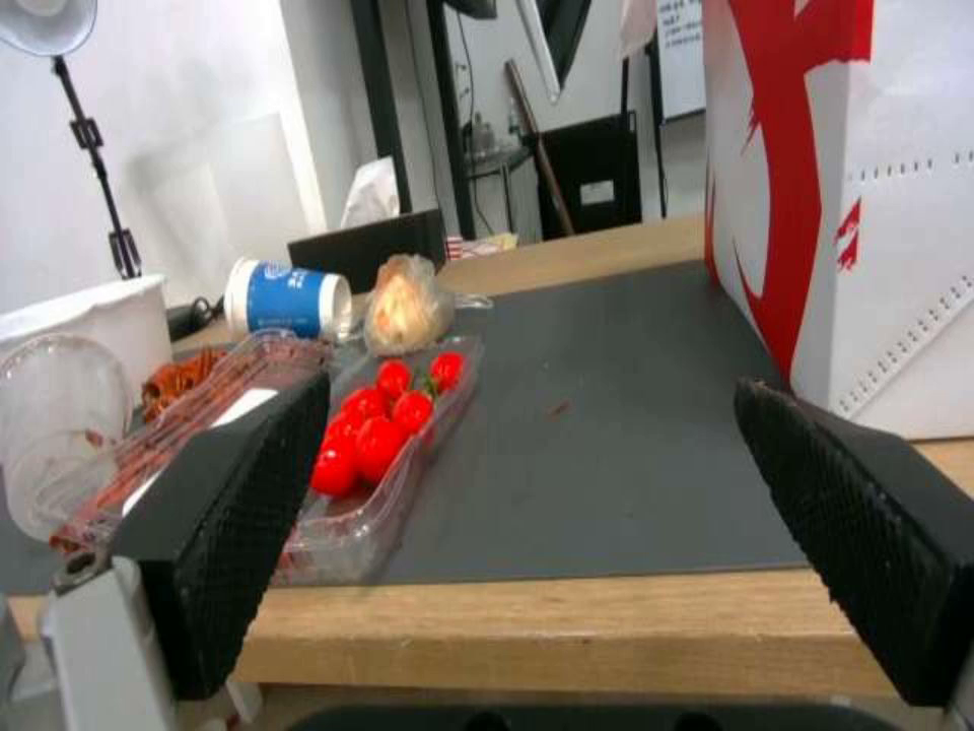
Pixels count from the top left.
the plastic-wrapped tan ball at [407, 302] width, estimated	8.9 centimeters
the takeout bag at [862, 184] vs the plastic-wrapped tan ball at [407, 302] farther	The plastic-wrapped tan ball
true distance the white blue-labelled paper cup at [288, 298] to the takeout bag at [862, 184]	50.8 centimeters
